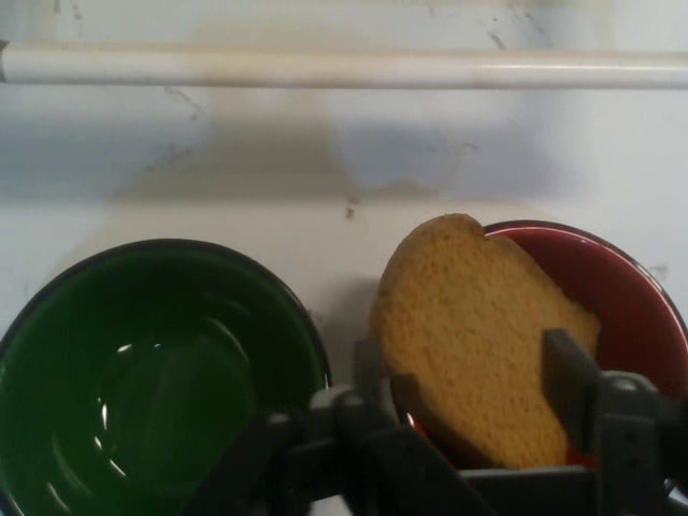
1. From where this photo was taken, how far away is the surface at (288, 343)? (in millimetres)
325
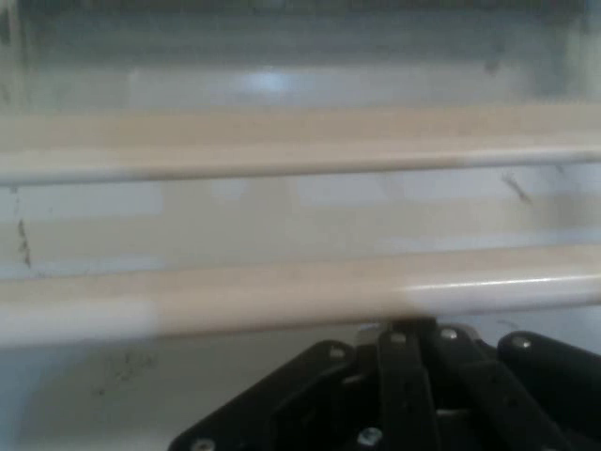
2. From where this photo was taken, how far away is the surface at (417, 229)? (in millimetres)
323
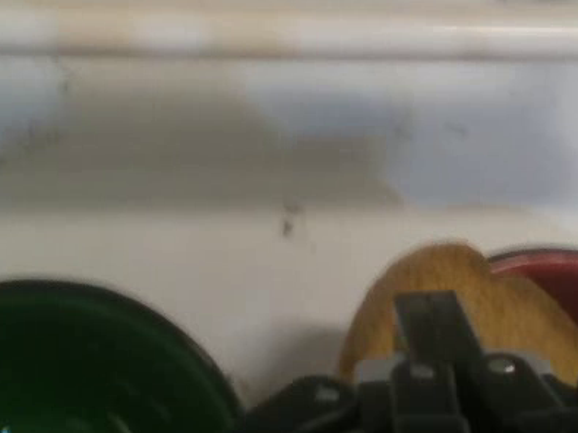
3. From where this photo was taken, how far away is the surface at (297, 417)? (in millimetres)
128
